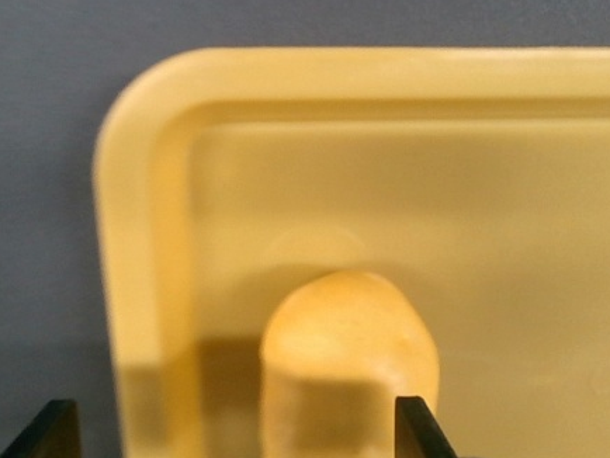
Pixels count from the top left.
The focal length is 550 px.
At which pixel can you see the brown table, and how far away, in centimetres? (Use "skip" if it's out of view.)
skip

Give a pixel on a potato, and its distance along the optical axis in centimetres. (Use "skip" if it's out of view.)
x=346, y=363, 17.3 centimeters

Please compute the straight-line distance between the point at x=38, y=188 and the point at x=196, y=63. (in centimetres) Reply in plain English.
They're about 7.4 centimeters apart.

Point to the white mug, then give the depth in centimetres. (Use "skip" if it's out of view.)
skip

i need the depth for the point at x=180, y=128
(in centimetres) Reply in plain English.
Close to 17.1 centimeters.

